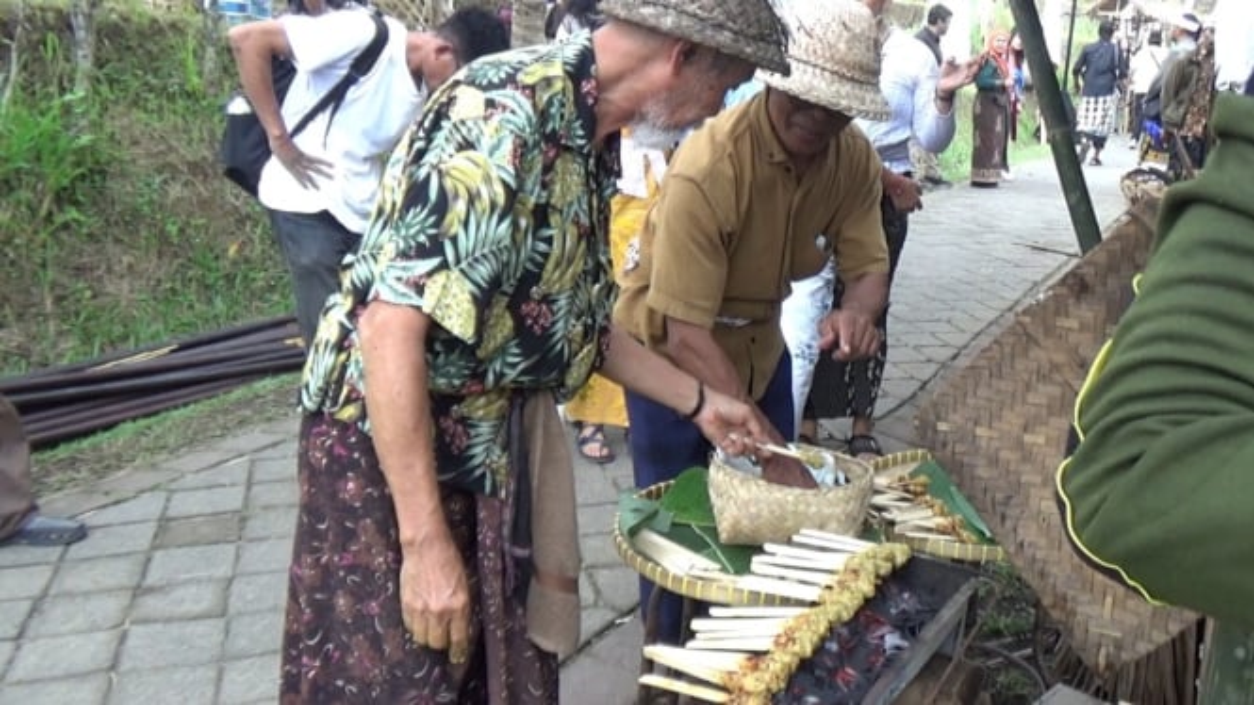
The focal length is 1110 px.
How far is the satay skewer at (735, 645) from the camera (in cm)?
177.2
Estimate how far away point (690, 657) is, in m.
1.754
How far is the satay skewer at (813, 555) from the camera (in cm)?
197.5
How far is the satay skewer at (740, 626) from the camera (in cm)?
182.1
